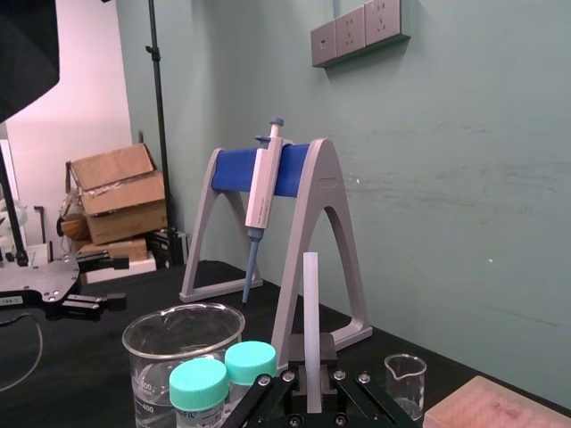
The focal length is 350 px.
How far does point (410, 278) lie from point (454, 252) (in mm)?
123

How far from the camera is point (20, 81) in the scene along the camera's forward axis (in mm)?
1073

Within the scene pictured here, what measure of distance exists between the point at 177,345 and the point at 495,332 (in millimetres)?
589

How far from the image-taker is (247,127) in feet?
4.049

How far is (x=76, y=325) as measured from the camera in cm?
55.1

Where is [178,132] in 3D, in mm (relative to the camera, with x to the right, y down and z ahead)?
(-558, -442, 1775)

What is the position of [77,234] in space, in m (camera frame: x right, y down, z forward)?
(-1.232, 0.089, 2.028)

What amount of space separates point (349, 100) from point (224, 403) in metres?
0.773

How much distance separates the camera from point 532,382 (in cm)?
60.1

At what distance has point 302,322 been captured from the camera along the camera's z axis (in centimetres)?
56.1

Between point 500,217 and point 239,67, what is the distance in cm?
97.5

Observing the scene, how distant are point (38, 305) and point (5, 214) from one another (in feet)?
3.448

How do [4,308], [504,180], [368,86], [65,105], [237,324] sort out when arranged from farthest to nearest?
1. [65,105]
2. [368,86]
3. [504,180]
4. [4,308]
5. [237,324]

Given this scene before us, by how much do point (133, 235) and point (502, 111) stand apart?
5.701 ft

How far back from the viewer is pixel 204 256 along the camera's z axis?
68.42 inches

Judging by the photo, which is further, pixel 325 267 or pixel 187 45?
pixel 187 45

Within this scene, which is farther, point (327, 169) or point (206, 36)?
point (206, 36)

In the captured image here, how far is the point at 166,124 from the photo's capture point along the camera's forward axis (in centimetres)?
190.7

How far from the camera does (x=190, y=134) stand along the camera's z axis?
5.416 feet

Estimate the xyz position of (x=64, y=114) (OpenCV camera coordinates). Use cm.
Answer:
(-148.1, -69.5, 229.9)

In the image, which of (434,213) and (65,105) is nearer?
(434,213)

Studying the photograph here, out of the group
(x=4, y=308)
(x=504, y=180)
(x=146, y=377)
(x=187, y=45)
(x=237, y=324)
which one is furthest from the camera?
(x=187, y=45)

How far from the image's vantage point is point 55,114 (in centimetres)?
227.2
